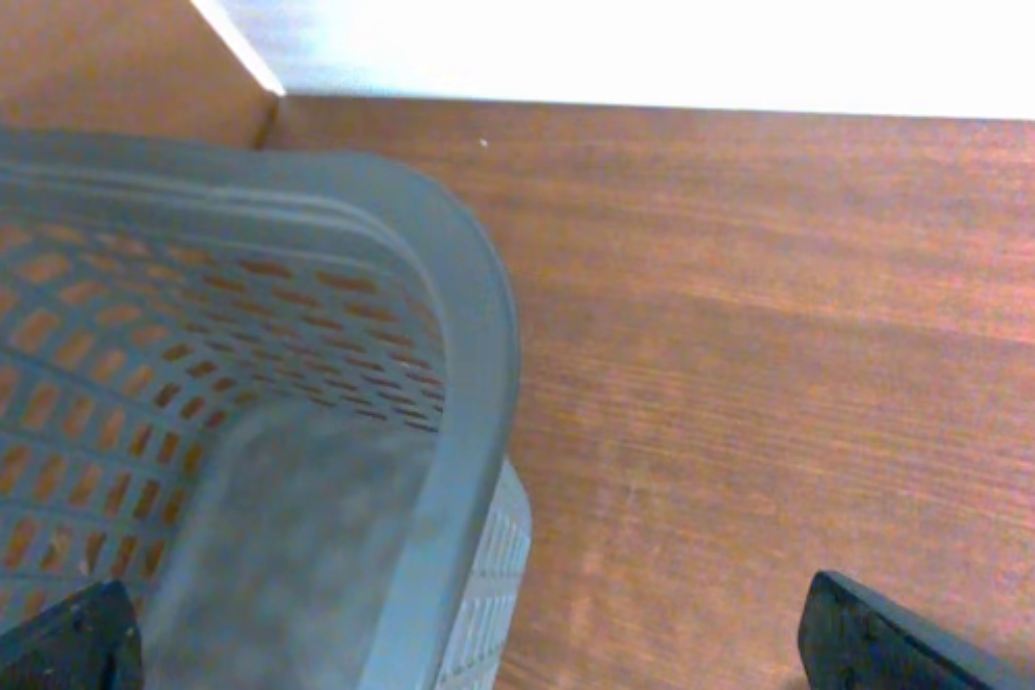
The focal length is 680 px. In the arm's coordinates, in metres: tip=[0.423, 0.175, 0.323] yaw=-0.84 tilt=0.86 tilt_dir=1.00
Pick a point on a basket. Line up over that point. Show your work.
Basket: pixel (165, 346)
Where the gripper would land: (637, 627)
Offset right in the image ≈ -0.243 m
Offset up in the image ≈ 0.149 m
Image right, in the arm's axes = (cos(yaw), sin(yaw)) = (cos(-0.84), sin(-0.84)) = (0.667, -0.745)
Image up, in the arm's axes = (-sin(yaw), cos(yaw)) = (0.745, 0.667)
Move = offset right × image right + offset up × image up = -0.243 × (0.667, -0.745) + 0.149 × (0.745, 0.667) = (-0.051, 0.280) m
Goal = tip + move = (0.423, 0.175) + (-0.051, 0.280) = (0.372, 0.455) m
Length of the move = √((-0.051)² + 0.280²) = 0.285 m
Lined up before moving (within 0.02 m)? 0.285 ≥ 0.02, so no
